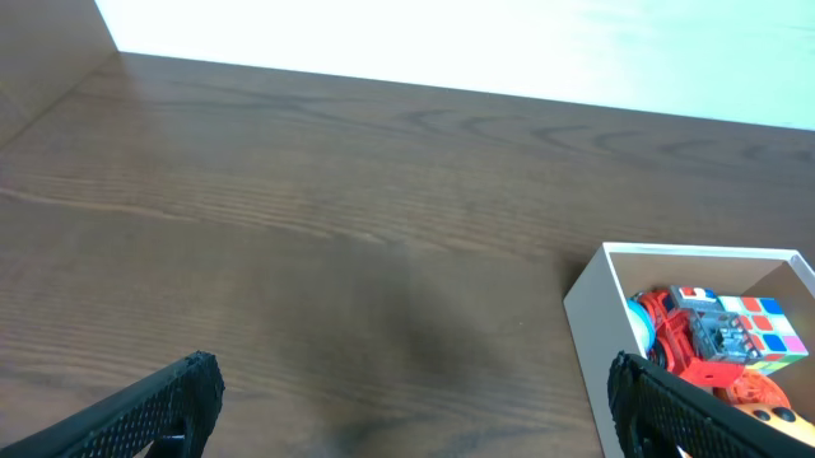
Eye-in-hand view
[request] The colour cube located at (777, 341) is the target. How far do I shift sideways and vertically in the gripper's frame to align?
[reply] 310 millimetres to the right, 165 millimetres down
